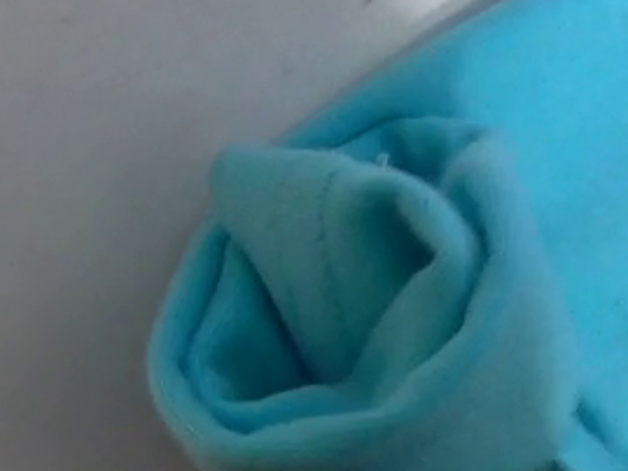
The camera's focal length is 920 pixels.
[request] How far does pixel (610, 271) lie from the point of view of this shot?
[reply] The camera is separated from pixel (610, 271) by 6.4in.
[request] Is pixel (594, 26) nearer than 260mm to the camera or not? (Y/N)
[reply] Y
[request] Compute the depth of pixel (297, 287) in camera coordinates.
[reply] Relative to the camera, pixel (297, 287) sits at a depth of 4.4in.
